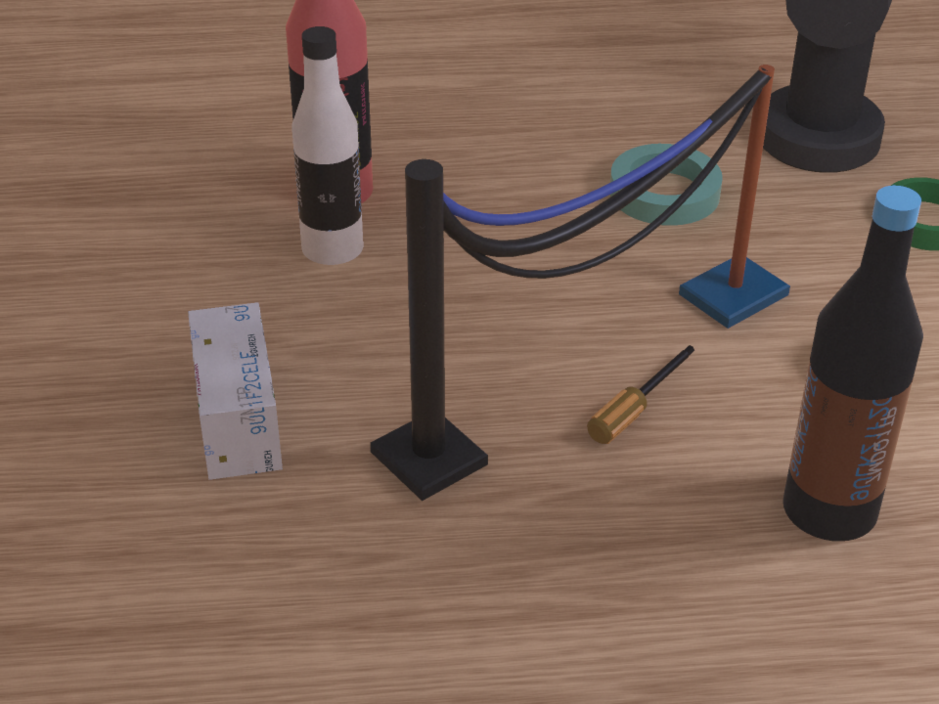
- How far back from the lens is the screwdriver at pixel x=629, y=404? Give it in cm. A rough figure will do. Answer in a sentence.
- In camera coordinates, the screwdriver at pixel x=629, y=404 has a depth of 131 cm.
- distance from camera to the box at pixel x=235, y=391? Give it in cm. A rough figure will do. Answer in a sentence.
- The image puts the box at pixel x=235, y=391 at a depth of 125 cm.
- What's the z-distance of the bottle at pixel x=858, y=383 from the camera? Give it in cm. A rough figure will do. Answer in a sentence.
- In camera coordinates, the bottle at pixel x=858, y=383 has a depth of 112 cm.
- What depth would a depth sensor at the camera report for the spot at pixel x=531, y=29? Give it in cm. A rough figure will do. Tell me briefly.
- The spot at pixel x=531, y=29 sits 185 cm from the camera.
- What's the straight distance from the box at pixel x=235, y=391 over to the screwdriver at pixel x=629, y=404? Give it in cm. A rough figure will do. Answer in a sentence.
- The distance from the box at pixel x=235, y=391 to the screwdriver at pixel x=629, y=404 is 33 cm.
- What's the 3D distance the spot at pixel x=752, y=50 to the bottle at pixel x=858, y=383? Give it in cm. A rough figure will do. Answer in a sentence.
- Between the spot at pixel x=752, y=50 and the bottle at pixel x=858, y=383, the distance is 79 cm.
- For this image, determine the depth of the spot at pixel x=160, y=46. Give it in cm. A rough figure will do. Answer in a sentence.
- The spot at pixel x=160, y=46 lies at roughly 182 cm from the camera.
